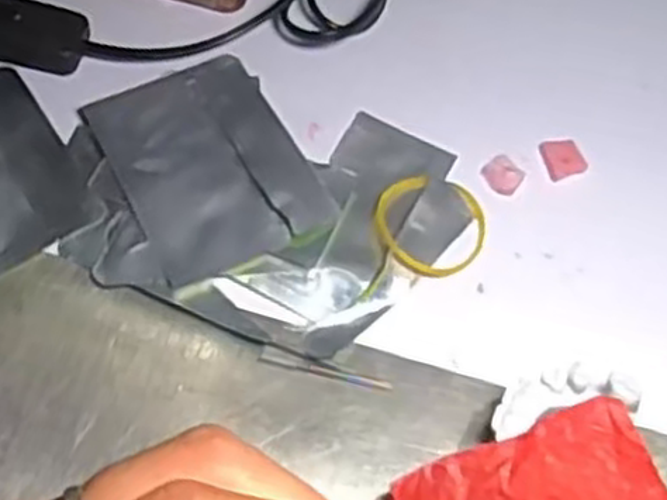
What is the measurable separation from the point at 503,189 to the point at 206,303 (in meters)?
0.12

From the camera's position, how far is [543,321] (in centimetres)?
34.5

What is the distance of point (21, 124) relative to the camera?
365mm

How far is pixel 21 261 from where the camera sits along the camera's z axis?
1.100ft

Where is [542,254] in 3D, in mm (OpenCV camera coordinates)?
(76, 1, 359)

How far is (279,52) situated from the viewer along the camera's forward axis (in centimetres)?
39.3

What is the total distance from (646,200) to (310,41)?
0.479 ft

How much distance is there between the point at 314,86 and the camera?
0.39m

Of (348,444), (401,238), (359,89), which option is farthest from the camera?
(359,89)

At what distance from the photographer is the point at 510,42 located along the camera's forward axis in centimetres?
41.2

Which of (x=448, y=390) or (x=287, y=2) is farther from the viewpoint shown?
(x=287, y=2)

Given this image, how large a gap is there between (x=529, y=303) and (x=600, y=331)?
0.083 feet

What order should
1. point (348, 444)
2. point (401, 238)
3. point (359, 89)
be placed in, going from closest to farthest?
1. point (348, 444)
2. point (401, 238)
3. point (359, 89)

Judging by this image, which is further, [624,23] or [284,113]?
[624,23]

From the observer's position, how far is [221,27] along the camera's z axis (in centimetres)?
39.7

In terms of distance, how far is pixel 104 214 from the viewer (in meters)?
0.35

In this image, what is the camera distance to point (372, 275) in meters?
0.34

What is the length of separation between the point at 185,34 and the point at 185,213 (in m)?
0.09

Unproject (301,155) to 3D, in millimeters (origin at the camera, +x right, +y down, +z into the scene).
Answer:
(-12, -35, 362)

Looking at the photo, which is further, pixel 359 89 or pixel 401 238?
pixel 359 89

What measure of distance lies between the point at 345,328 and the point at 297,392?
28mm

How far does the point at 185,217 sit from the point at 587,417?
15.0 cm

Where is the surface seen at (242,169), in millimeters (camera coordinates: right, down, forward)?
(-34, -30, 356)
